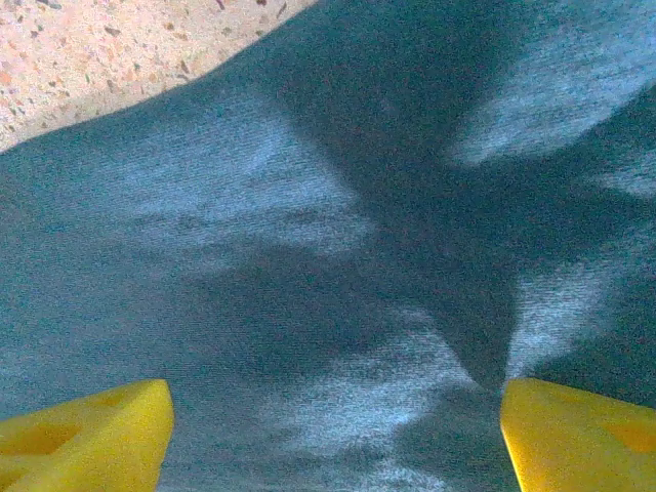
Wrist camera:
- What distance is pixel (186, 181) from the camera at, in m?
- approx. 0.103 m
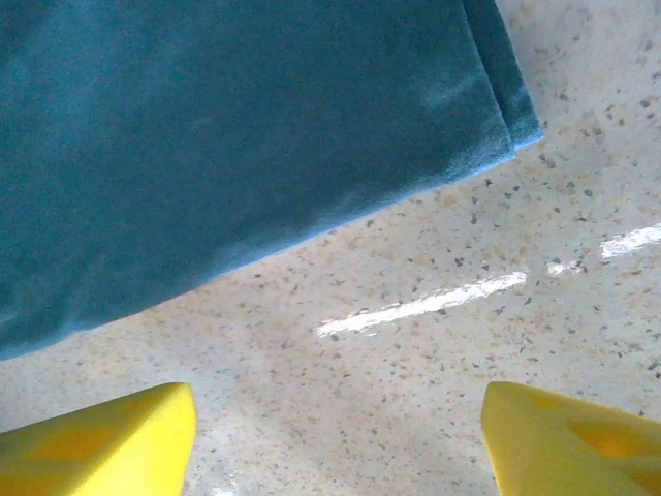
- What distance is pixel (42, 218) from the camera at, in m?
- approx. 0.213 m
